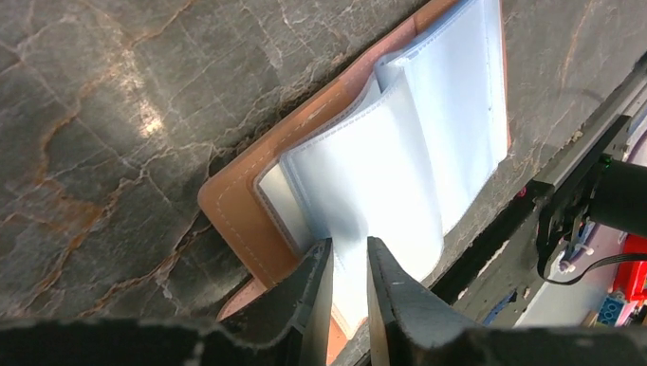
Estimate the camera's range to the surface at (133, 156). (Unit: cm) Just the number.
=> 10.2
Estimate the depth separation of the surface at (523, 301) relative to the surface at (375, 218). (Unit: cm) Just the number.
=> 19.5
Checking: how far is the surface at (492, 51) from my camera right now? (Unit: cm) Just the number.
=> 18.0
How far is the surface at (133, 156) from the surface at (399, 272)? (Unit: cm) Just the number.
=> 7.2
